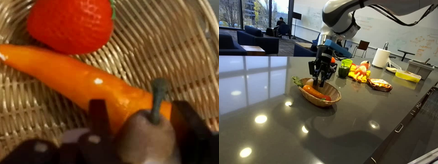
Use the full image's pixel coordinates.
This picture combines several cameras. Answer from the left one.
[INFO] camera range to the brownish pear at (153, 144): 15.4 cm
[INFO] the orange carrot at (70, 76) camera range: 20.0 cm
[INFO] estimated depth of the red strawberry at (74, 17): 19.1 cm
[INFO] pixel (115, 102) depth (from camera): 19.5 cm
